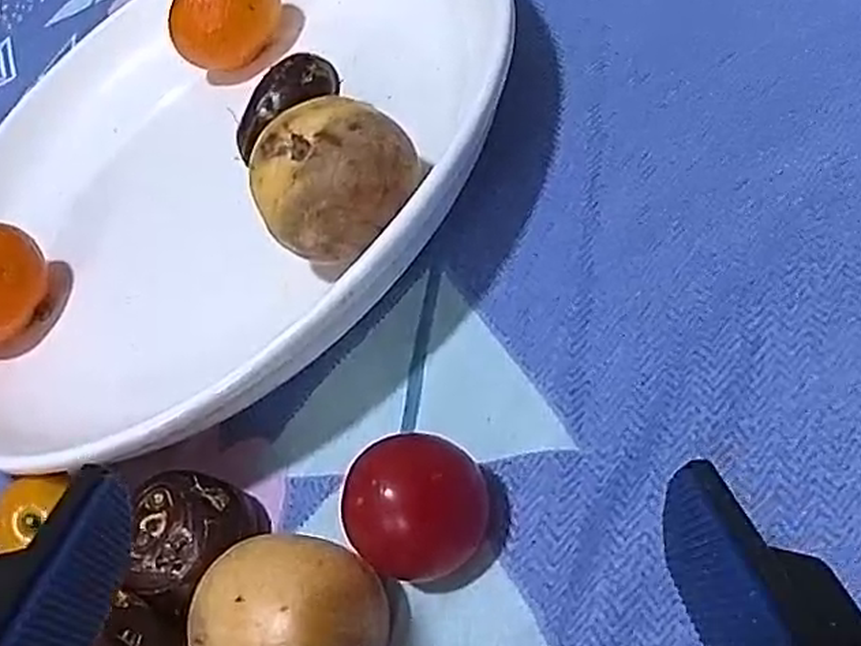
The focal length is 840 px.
width across the small red tomato at pixel (414,496):
0.030 m
distance the small red tomato at pixel (414,496) to the plate at pixel (187,312):
0.124 m
camera range to the plate at pixel (187,312):
0.258 m
